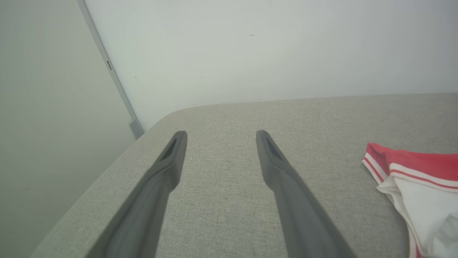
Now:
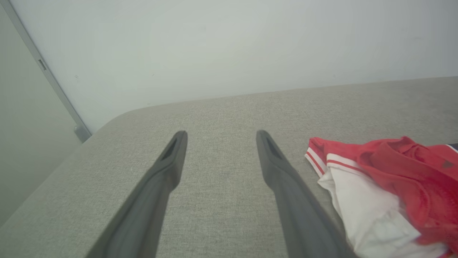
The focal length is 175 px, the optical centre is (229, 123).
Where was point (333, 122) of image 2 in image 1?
[389, 131]
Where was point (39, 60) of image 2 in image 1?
[107, 61]
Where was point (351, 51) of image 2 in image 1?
[407, 59]
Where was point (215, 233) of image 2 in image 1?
[272, 221]
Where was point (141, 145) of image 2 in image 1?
[197, 139]
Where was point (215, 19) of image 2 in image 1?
[264, 27]
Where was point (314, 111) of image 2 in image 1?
[367, 119]
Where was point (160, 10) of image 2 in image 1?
[214, 19]
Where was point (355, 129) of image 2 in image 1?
[414, 140]
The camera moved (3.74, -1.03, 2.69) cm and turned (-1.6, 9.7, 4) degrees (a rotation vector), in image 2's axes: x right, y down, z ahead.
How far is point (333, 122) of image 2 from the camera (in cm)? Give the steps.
Match in image 1: (389, 131)
Lens distortion: too large to triangulate
Depth ≈ 29.0 cm
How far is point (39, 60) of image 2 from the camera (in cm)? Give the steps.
Match in image 1: (107, 61)
Lens distortion: too large to triangulate
Depth ≈ 57.7 cm
